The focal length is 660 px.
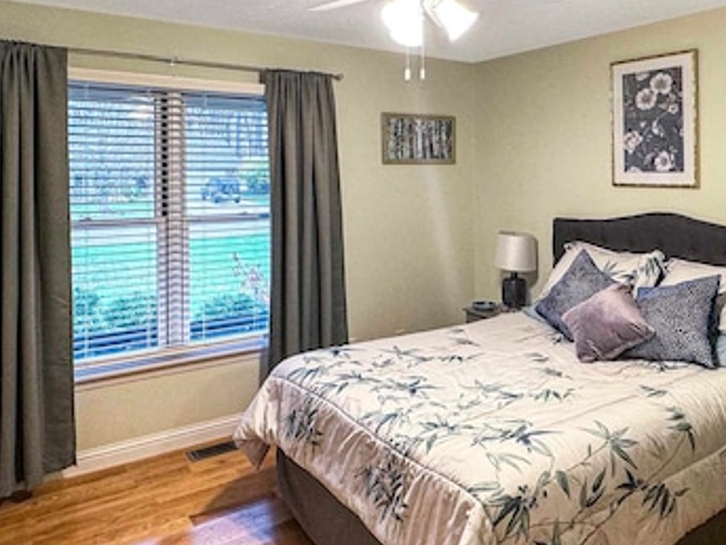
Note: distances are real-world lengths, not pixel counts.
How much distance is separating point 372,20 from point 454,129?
4.43 ft

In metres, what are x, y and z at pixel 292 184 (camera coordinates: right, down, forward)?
(-0.40, -0.49, 4.02)

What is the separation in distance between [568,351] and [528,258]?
1.27 meters

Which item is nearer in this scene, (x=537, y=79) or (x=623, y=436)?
(x=623, y=436)

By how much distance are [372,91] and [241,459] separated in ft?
8.11

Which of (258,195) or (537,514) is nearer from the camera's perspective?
(537,514)

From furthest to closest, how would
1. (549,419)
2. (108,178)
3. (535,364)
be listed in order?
(108,178) > (535,364) > (549,419)

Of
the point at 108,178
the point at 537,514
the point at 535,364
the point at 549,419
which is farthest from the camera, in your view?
the point at 108,178

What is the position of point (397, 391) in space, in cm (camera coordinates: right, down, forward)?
(14, 47, 253)

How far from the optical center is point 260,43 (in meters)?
4.08

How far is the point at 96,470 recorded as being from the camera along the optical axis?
3.65m

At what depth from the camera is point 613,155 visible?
3935 mm

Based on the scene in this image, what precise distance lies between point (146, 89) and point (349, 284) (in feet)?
5.32

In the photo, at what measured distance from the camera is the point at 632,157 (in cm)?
382

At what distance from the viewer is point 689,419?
223 centimetres

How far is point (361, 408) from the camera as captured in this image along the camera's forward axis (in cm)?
241

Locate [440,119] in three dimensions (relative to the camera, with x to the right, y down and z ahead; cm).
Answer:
(57, -106, 483)

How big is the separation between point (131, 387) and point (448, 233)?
2.40 meters

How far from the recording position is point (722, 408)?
7.76 ft

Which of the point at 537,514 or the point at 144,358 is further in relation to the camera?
the point at 144,358

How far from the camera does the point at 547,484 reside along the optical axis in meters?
1.80

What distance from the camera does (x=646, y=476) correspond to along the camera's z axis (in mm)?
2028

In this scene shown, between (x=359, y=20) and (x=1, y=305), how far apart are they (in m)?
2.31
